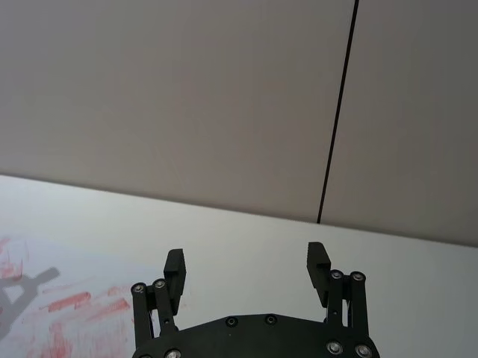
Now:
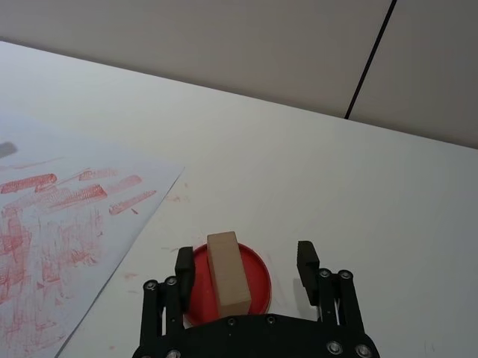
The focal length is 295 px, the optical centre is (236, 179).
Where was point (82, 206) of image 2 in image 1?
[111, 318]
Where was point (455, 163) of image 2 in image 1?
[408, 254]
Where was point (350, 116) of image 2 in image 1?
[321, 221]
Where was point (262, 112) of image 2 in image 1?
[250, 224]
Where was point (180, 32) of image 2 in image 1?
[183, 169]
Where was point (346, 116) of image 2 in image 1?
[318, 221]
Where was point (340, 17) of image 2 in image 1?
[296, 156]
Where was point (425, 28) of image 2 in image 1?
[356, 160]
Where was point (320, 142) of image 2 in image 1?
[297, 245]
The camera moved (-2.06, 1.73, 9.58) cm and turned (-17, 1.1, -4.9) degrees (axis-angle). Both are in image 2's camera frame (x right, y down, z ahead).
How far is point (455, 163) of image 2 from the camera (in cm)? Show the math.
Same point in image 1: (408, 254)
Lens distortion: small
Corrected for the turn = (408, 254) rotated by (17, -1.1, 4.9) degrees = (391, 178)
Parallax in x = 391 - 455 = -64 px
Pixels from centre = 391 - 236 = 155 px
Depth = (focal length * move right - pixels from centre * move ahead) / parallax = (295 * (-2.06) - 155 * 9.58) / (-64) = (-607.7 - 1484.9) / (-64) = -2092.6 / (-64) = 32.7 cm
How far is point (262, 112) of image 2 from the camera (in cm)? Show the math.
Same point in image 1: (250, 224)
Lens distortion: small
Corrected for the turn = (250, 224) rotated by (17, -1.1, 4.9) degrees = (244, 137)
Parallax in y = 137 - 112 = 25 px
Pixels from centre = 137 - 179 = -42 px
Depth = (focal length * move down - pixels from centre * move ahead) / parallax = (295 * 1.73 - (-42) * 9.58) / 25 = (510.35 - (-402.36)) / 25 = 912.71 / 25 = 36.5 cm
